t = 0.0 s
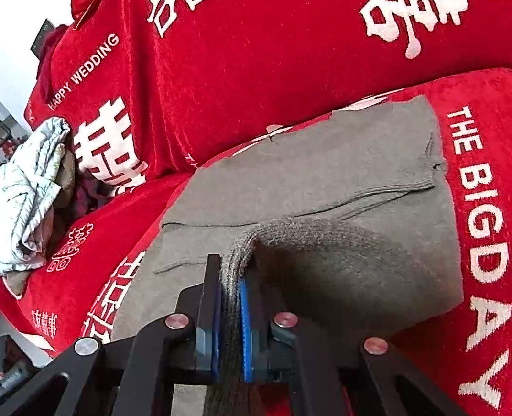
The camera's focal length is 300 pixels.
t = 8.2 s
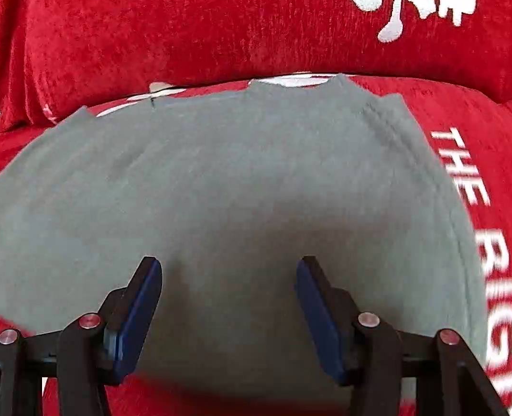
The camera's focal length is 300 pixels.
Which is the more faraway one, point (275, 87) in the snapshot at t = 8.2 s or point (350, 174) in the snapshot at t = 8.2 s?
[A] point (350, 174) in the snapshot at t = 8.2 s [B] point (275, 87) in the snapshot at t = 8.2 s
[B] point (275, 87) in the snapshot at t = 8.2 s
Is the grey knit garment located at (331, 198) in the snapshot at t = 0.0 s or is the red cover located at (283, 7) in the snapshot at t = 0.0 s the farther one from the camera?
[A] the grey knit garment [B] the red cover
[B] the red cover
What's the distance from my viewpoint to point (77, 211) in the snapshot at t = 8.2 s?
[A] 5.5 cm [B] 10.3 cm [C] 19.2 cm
[C] 19.2 cm
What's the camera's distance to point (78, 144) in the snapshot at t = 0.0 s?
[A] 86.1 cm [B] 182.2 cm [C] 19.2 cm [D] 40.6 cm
[A] 86.1 cm
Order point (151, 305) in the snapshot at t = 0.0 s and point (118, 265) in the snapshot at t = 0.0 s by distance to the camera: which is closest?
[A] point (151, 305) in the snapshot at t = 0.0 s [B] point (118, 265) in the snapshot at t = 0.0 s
[A] point (151, 305) in the snapshot at t = 0.0 s
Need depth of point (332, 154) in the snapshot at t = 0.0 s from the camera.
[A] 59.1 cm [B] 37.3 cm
[B] 37.3 cm
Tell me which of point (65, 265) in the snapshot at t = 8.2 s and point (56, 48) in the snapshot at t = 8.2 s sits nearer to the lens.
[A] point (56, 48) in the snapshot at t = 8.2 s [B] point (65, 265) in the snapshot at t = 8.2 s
[B] point (65, 265) in the snapshot at t = 8.2 s
